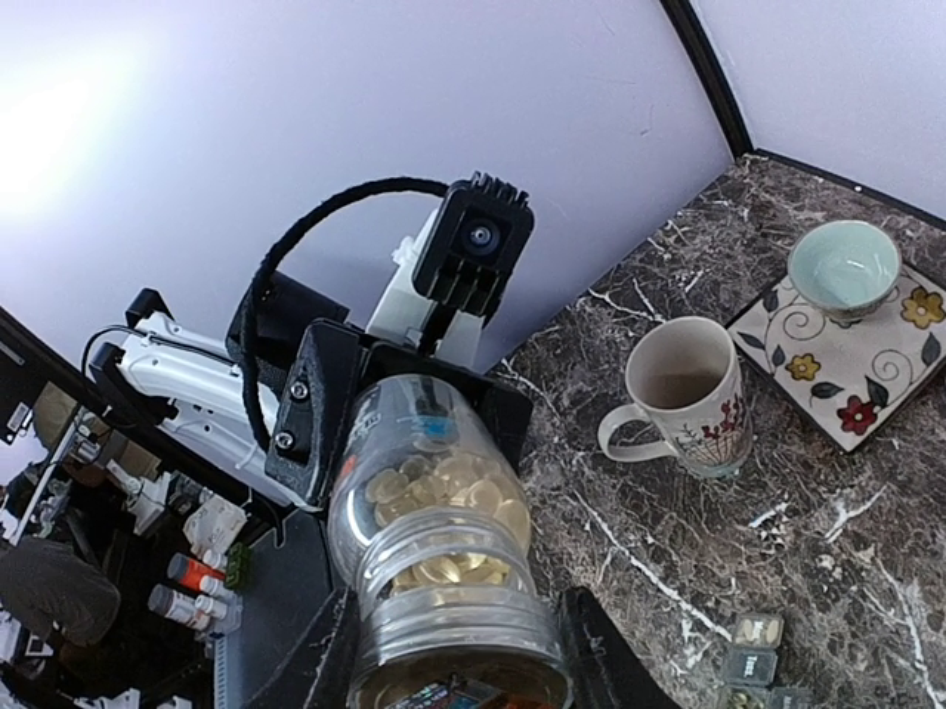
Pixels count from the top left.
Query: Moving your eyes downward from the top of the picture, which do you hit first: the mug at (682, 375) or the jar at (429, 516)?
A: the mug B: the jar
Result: A
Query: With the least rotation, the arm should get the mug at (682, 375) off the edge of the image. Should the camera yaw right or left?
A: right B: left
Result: B
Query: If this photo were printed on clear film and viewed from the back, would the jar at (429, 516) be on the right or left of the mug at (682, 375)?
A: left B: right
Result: B
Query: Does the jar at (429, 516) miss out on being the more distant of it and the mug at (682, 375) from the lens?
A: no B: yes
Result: B
